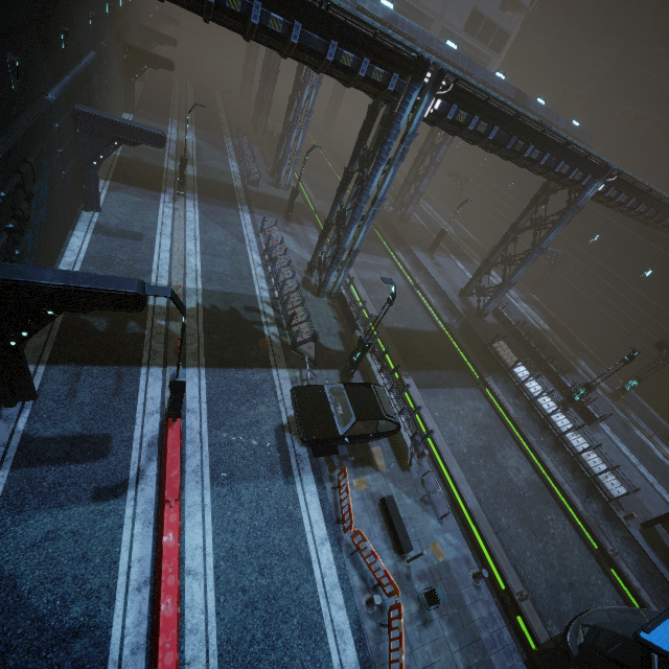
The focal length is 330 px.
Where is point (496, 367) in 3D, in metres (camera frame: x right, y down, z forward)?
(11.03, 2.25, 22.84)

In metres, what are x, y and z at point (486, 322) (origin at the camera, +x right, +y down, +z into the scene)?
(12.07, -0.95, 26.55)

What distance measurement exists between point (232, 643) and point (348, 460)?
6.31 m

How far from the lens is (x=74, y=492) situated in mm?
9148

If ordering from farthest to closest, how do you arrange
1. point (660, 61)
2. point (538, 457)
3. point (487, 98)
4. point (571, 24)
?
1. point (571, 24)
2. point (660, 61)
3. point (538, 457)
4. point (487, 98)

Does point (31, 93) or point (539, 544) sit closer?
point (31, 93)

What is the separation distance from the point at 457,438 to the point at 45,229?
20.3 m

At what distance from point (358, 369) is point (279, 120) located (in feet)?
164

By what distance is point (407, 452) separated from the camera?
13609mm

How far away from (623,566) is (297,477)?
15.5 m

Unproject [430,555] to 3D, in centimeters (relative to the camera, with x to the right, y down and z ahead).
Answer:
(332, 767, 1161)

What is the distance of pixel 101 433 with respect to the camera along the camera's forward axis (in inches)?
412

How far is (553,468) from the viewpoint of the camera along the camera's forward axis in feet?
58.2

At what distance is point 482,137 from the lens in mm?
16000

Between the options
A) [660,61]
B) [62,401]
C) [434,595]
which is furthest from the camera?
[660,61]

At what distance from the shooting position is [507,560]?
13.0 m

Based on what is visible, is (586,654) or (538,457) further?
(538,457)

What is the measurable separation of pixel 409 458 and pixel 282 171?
83.8 feet

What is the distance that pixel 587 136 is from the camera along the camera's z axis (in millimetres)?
34812

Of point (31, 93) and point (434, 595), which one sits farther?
point (31, 93)

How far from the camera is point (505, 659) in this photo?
1022 centimetres

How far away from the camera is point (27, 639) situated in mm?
7098

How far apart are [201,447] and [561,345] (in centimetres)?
2999
